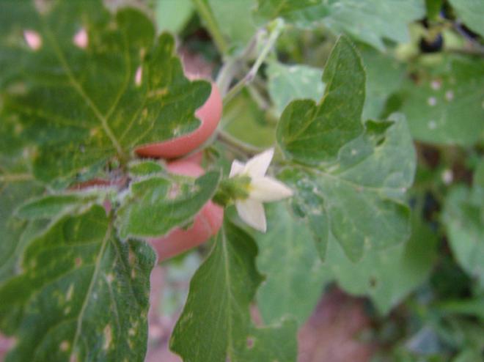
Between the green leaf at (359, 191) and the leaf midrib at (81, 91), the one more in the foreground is the leaf midrib.
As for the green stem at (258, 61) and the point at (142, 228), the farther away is the green stem at (258, 61).
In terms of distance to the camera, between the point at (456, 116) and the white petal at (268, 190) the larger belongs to the point at (456, 116).
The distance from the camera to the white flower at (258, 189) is 13.2 centimetres.
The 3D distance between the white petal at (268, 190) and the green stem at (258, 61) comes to 4.4 centimetres.
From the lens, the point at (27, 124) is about 11.8 centimetres away.
